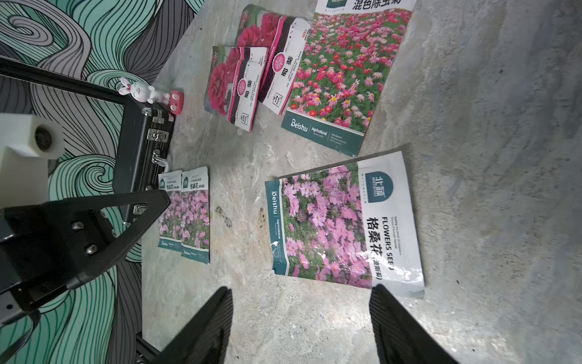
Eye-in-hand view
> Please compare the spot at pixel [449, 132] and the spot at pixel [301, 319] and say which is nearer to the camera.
The spot at pixel [449, 132]
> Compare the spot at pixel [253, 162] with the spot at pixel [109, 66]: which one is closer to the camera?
The spot at pixel [253, 162]
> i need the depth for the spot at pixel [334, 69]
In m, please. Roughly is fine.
About 0.23 m
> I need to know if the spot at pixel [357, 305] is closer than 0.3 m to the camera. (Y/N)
Y
